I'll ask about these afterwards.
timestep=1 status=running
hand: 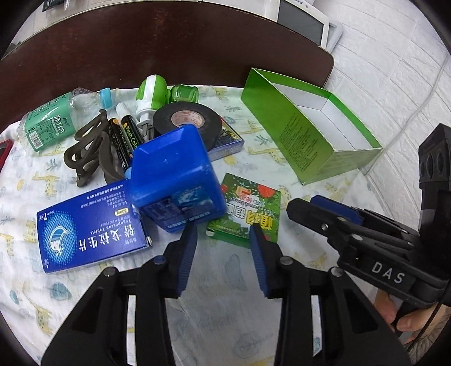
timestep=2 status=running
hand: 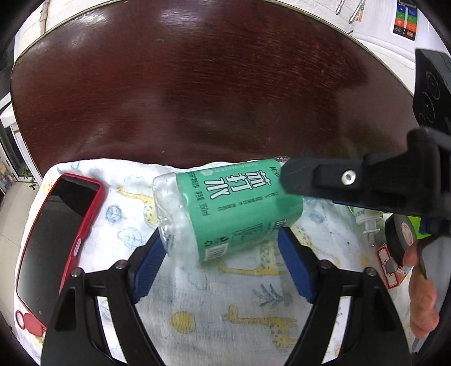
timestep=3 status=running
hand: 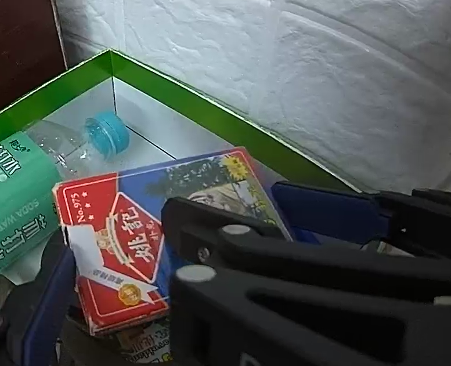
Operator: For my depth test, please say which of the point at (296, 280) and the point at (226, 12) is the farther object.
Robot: The point at (226, 12)
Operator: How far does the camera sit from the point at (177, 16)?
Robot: Around 177 millimetres
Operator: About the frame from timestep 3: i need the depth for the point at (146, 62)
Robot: Around 214 millimetres
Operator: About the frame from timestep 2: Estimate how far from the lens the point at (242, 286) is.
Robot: Around 113 millimetres
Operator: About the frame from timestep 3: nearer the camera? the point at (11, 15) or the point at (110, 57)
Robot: The point at (11, 15)
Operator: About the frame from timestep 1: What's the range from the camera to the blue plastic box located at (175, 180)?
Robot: Around 88 millimetres
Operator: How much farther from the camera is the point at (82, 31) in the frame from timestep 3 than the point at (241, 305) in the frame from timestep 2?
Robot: 122 millimetres
